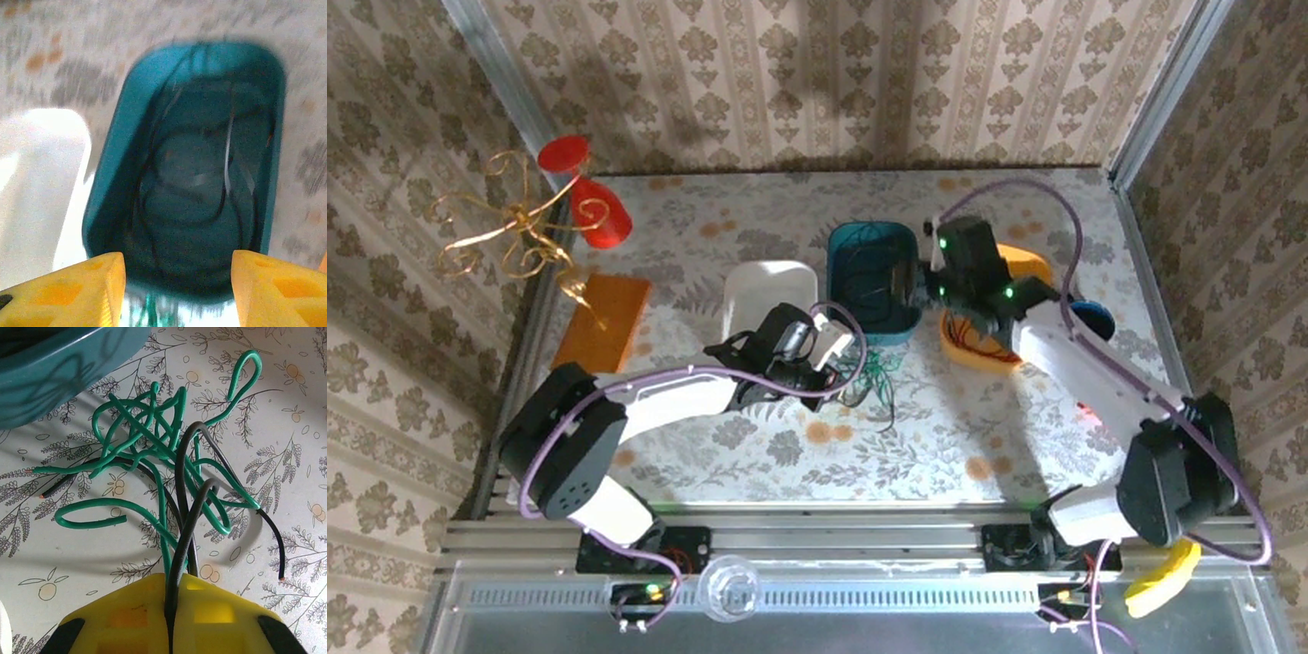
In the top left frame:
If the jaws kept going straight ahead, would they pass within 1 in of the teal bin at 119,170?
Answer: no
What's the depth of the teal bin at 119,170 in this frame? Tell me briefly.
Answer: Close to 11.2 in.
